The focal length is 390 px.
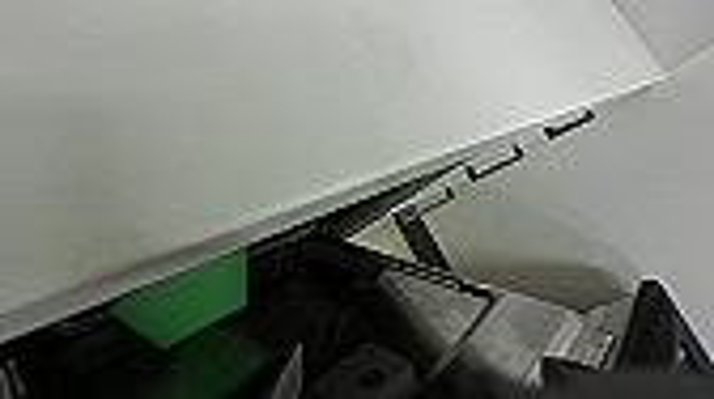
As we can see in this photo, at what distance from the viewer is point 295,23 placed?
20.3 centimetres

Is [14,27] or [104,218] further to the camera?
[14,27]

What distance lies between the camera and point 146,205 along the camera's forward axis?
0.106 metres

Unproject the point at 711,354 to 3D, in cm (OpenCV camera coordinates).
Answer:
(73.7, 32.2, 80.0)

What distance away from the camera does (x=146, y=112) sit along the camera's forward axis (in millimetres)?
134

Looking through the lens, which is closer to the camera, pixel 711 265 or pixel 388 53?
pixel 388 53

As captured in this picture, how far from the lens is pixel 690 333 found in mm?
780

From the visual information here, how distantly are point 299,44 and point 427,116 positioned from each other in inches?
3.08

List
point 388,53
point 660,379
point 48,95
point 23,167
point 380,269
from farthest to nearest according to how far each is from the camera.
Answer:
point 380,269 → point 388,53 → point 48,95 → point 23,167 → point 660,379

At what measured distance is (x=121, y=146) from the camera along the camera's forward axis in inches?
4.55

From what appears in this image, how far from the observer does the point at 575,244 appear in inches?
35.07

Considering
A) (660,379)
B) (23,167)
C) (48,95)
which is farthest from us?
(48,95)

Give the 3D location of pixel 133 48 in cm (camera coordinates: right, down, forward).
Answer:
(-9.5, -6.4, 16.4)

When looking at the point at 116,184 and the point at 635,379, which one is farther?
the point at 116,184

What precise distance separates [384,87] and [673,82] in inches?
29.62

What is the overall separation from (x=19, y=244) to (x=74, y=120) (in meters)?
0.052

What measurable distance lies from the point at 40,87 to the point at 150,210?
0.074 m

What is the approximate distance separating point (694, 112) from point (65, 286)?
0.911m

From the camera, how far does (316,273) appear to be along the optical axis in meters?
0.726

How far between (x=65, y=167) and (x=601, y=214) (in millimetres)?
944

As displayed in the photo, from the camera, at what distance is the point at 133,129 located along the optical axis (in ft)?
0.406

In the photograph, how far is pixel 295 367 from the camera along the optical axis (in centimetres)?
11.3

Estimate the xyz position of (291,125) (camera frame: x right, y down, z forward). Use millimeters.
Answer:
(-27, -30, 157)
